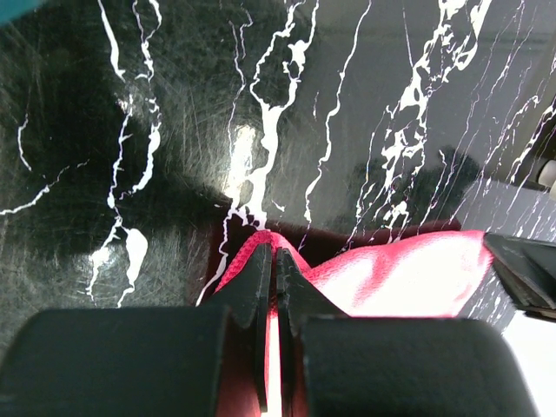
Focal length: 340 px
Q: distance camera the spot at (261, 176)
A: ~0.161 metres
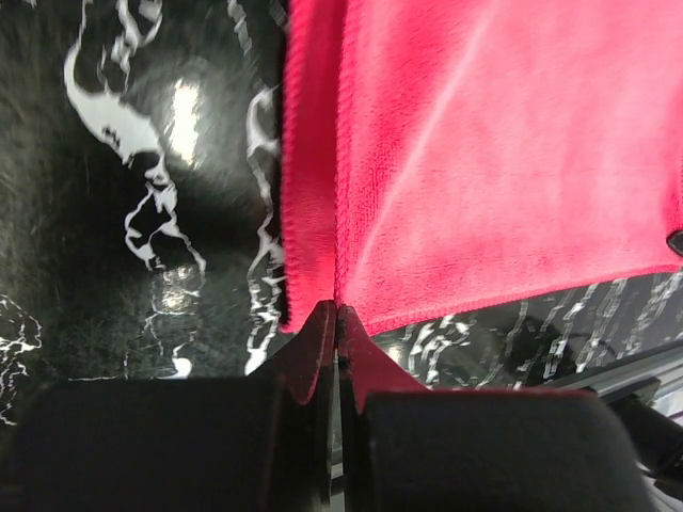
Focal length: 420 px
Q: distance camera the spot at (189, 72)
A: ~0.132 metres
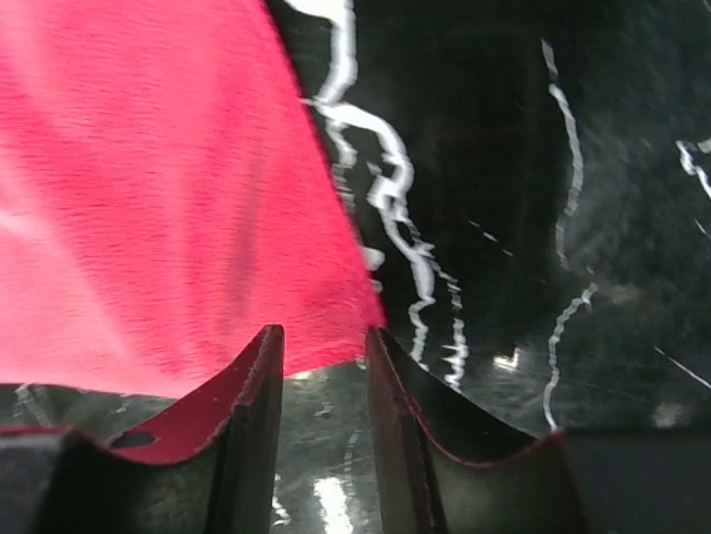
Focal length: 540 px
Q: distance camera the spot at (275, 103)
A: ~0.138 metres
